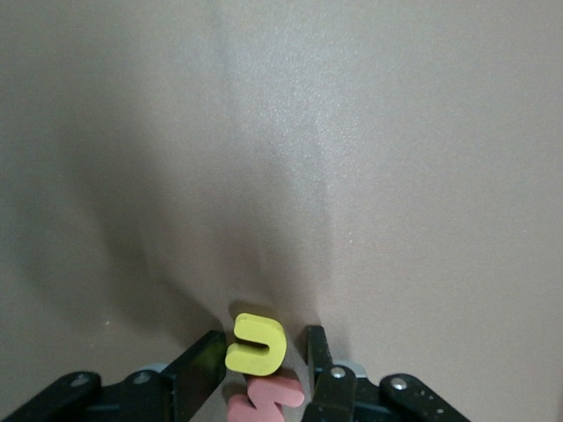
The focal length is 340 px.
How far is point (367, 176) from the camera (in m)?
0.149
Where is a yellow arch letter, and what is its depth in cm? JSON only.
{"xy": [256, 343], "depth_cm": 15.0}
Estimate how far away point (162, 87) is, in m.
0.137
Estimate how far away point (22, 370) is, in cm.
14.4
